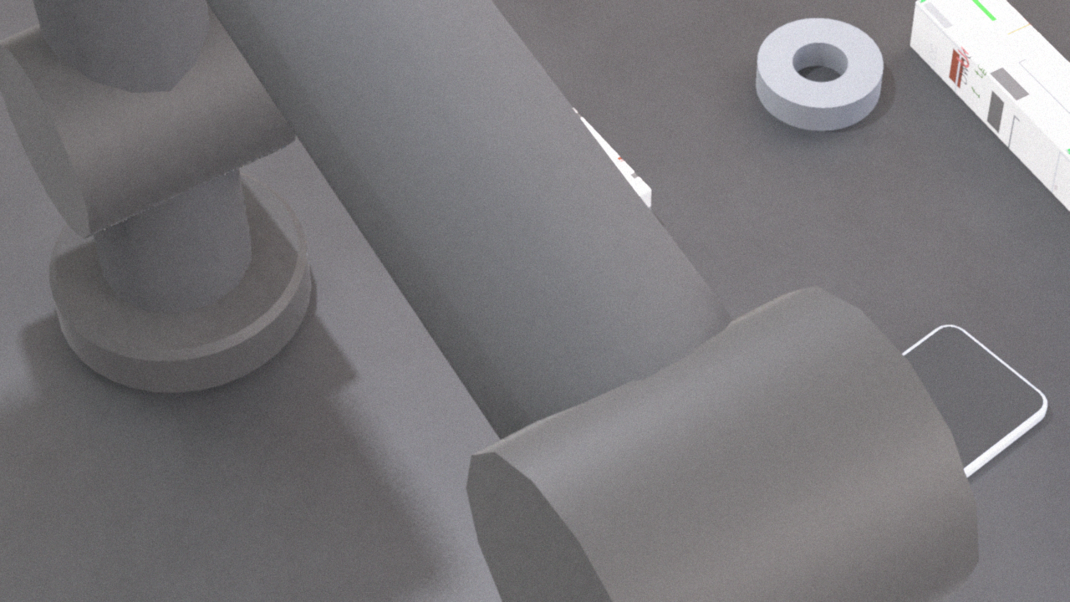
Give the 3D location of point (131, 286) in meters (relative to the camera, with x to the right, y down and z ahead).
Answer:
(-0.209, -0.008, 1.299)

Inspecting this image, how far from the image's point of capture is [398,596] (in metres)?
1.24

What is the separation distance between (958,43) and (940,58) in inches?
1.01

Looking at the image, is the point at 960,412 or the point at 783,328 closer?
the point at 783,328

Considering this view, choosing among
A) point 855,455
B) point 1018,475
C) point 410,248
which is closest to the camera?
point 855,455

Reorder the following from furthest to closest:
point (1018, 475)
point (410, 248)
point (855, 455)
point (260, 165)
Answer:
point (260, 165) → point (1018, 475) → point (410, 248) → point (855, 455)

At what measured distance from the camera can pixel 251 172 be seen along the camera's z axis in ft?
4.65

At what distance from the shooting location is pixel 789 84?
1.43 metres

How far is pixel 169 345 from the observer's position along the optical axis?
1.29 m

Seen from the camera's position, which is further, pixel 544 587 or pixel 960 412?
pixel 960 412

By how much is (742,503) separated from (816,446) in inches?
1.10

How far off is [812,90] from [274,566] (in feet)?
1.37

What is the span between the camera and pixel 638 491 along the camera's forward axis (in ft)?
2.27

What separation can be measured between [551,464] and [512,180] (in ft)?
0.36

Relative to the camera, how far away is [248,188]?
1362 millimetres

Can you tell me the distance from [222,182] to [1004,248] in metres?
0.43

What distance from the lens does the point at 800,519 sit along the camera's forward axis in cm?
69.9

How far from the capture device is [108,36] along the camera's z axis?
1.16 m

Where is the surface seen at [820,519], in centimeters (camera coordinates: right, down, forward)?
(8.0, 6.1, 70.1)

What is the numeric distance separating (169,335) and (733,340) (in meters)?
0.61

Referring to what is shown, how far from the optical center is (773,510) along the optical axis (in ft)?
2.29

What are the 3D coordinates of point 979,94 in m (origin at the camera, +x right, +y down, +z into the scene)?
(0.252, -0.117, 1.420)
